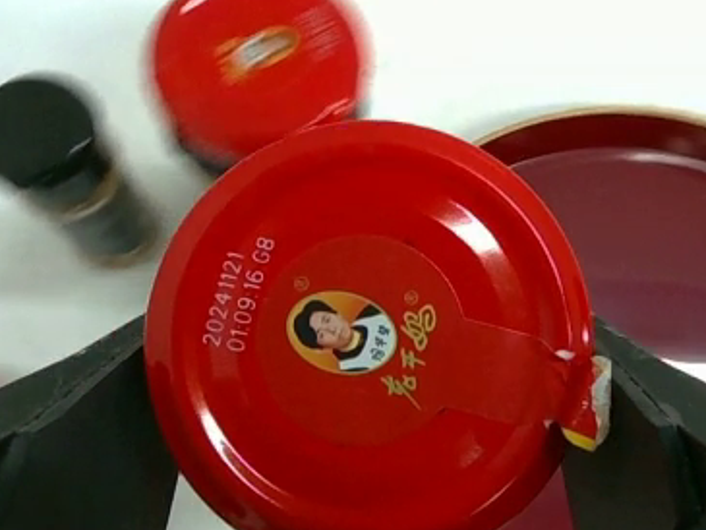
**What is the depth value of the spot at pixel 265,22? Answer in centimeters. Format: JSON**
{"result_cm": 22.6}

**Which lies at a shorter distance from the camera: the spot at pixel 705,293 or the spot at pixel 312,109? Format: JSON**
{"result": "spot at pixel 312,109"}

**For this image, determine the depth of the spot at pixel 530,165. Answer in centimeters. Format: JSON**
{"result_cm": 35.7}

**So is the spot at pixel 534,246 further from the camera than 14 centimetres, would you say? Format: JSON**
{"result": false}

**Estimate depth: the spot at pixel 501,118. Answer in centimeters. Format: JSON**
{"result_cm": 37.0}

**please estimate depth for the spot at pixel 548,370
Answer in centimeters. Format: JSON**
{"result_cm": 10.7}

